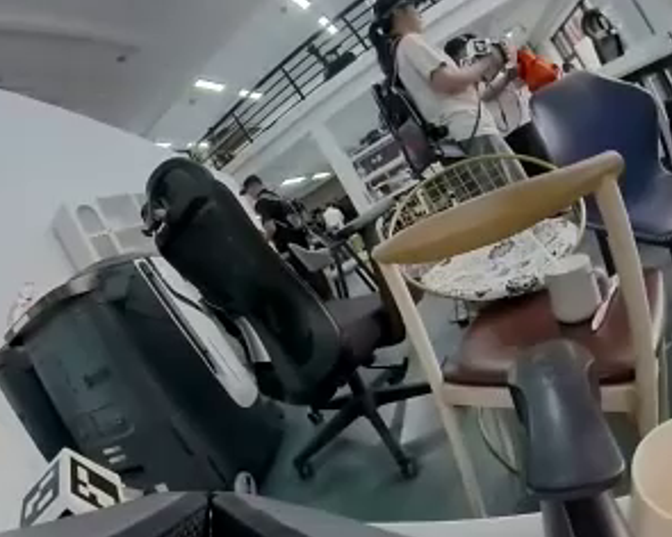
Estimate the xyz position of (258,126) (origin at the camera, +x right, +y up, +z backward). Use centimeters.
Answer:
(-135.4, 277.3, -646.3)

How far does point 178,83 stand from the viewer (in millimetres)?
6226

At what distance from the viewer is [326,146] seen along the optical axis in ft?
19.324

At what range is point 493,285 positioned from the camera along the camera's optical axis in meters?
0.810

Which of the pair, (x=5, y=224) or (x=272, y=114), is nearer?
(x=5, y=224)

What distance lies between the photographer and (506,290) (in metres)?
0.772

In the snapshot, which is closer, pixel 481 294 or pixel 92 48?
pixel 481 294

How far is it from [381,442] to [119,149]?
3516 mm

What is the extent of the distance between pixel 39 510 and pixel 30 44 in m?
6.925

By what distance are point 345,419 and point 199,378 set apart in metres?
0.555

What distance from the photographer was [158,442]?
916 mm

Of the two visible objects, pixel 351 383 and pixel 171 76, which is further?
pixel 171 76

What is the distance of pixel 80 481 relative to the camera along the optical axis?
16.5 cm

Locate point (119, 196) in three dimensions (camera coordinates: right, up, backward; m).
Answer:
(-1.744, 0.667, -2.492)

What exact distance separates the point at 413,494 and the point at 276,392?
0.509 metres

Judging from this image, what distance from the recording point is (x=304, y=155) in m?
6.677

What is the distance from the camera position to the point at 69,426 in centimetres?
94.3
